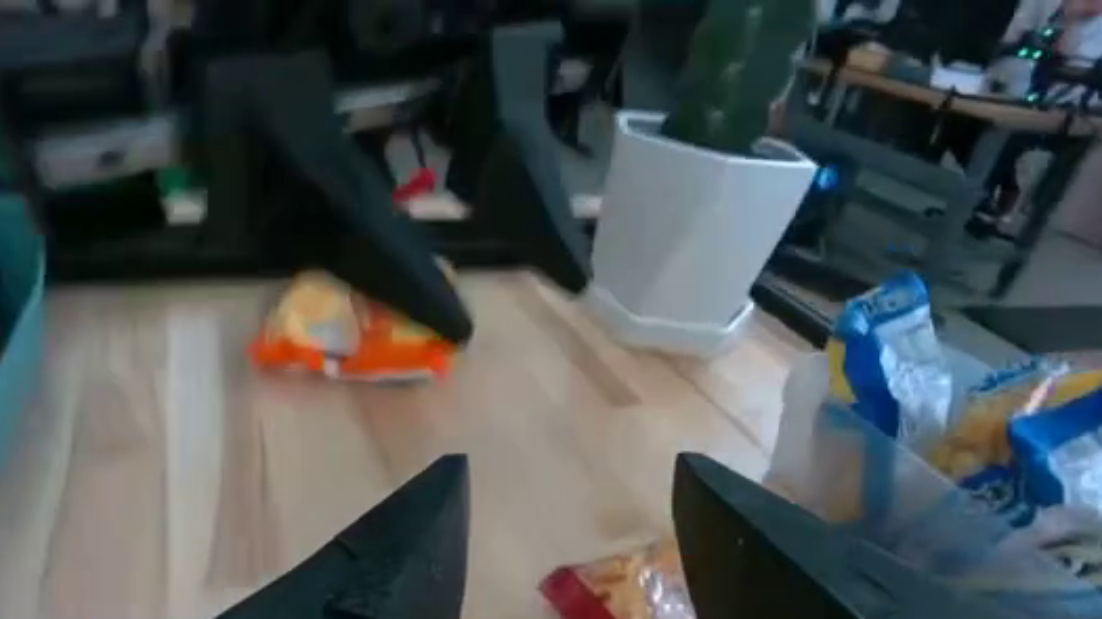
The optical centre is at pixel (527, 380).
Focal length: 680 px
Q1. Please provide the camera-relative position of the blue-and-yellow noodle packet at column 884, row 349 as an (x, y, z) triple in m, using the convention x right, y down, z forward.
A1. (0.161, -0.015, 0.310)

